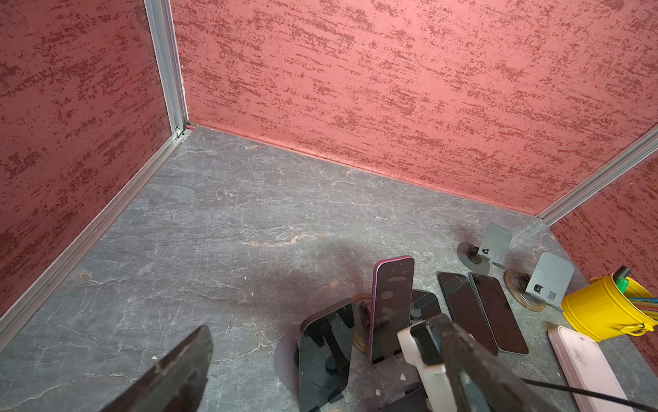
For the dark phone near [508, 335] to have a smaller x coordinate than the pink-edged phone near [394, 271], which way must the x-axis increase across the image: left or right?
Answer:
left
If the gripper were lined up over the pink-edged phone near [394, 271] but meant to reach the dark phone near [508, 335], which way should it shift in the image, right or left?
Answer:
right
